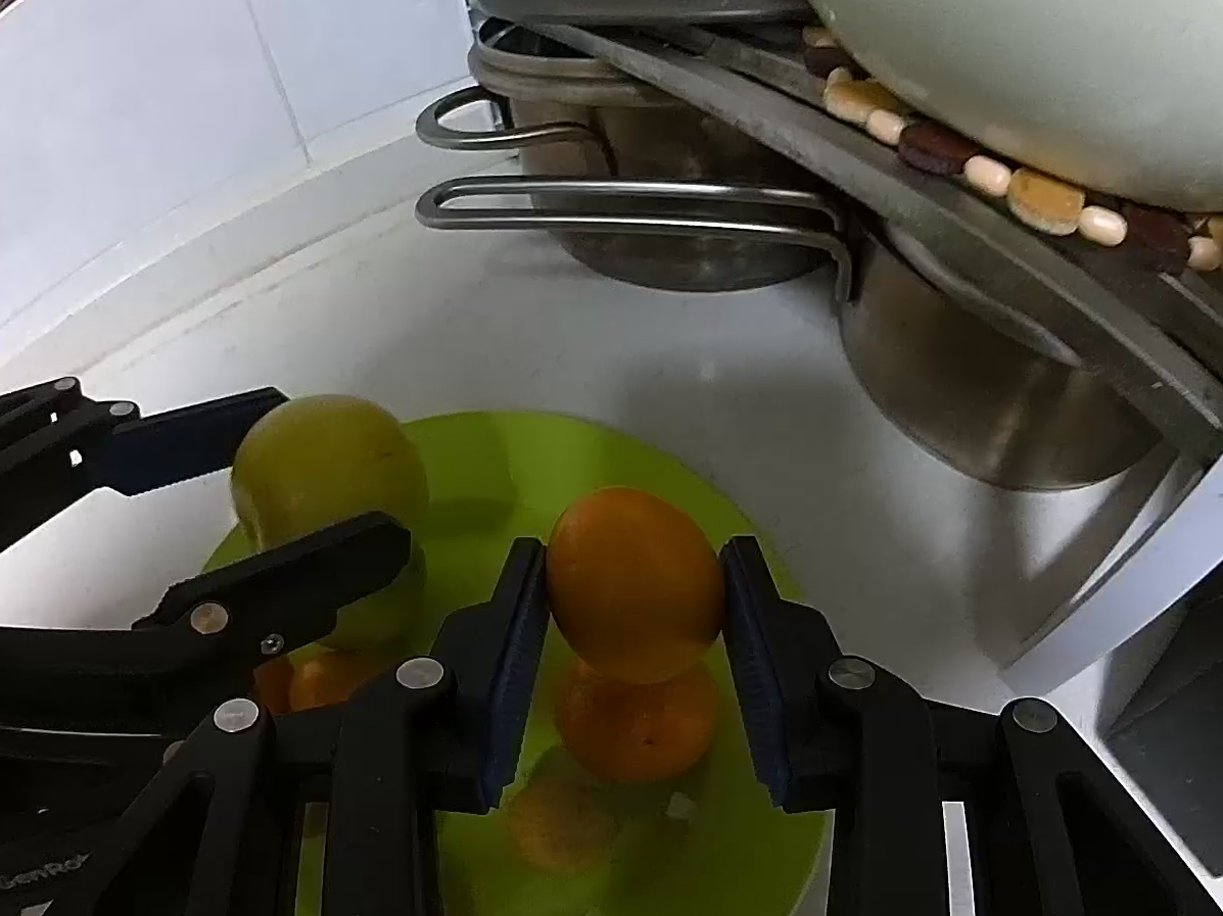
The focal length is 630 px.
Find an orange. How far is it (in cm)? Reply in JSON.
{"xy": [632, 574], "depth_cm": 10.2}
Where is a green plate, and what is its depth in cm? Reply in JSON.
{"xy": [706, 873], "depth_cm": 12.2}
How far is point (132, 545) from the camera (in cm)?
21.9
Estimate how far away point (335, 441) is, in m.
0.13
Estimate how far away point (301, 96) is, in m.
0.32
